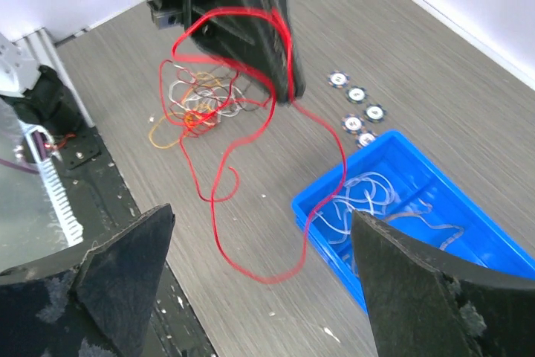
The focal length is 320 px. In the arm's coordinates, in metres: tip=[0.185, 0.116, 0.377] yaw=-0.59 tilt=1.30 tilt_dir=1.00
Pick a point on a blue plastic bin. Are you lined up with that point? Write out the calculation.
Blue plastic bin: at (425, 190)
Where the gripper would land, going straight down: (284, 289)
Offset right in the picture ~ 0.219 m
Offset up in the picture ~ 0.138 m
Picture right, in the arm's axes = (cos(yaw), sin(yaw)) = (cos(-0.59), sin(-0.59)) = (0.831, -0.556)
Picture up, in the arm's axes = (-sin(yaw), cos(yaw)) = (0.556, 0.831)
Move = offset right * picture right + offset up * picture up = 0.219 * (0.831, -0.556) + 0.138 * (0.556, 0.831) = (0.259, -0.007) m
Target = tip + move = (0.185, 0.116) + (0.259, -0.007) = (0.444, 0.109) m
Length of the move = sqrt(0.259**2 + (-0.007)**2) = 0.259 m
Lined up (within 0.02 m)? 0.259 >= 0.02, so no
